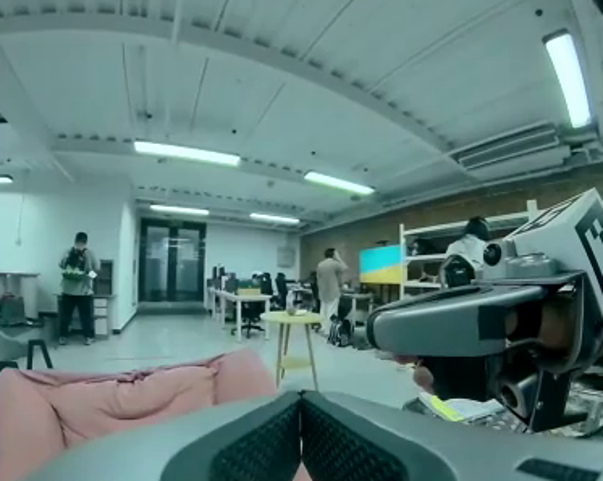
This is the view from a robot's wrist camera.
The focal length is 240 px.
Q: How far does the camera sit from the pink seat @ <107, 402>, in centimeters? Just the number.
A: 36.2
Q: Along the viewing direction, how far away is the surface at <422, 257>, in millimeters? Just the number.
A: 3652
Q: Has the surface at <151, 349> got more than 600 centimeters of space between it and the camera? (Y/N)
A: N
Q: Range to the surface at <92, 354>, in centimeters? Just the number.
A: 241.6
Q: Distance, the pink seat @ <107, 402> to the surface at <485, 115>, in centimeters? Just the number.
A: 369.7
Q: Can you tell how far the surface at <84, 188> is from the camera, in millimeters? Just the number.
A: 3587
